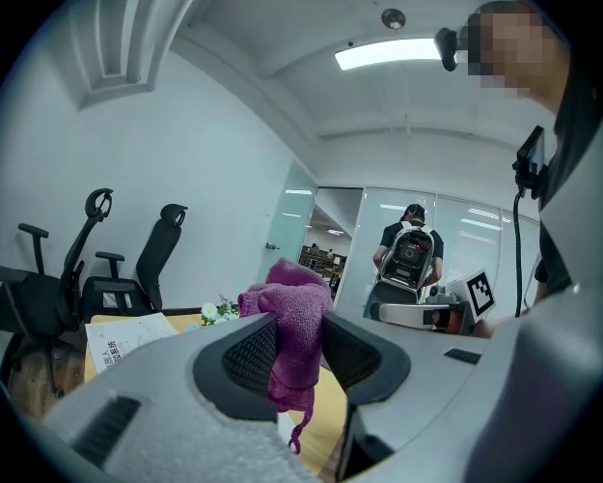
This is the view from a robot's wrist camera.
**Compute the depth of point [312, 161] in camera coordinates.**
Its depth is about 255.6 cm.

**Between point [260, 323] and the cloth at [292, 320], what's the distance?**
roughly 2.2 cm

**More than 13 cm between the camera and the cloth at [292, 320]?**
no

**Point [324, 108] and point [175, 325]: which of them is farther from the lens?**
point [324, 108]

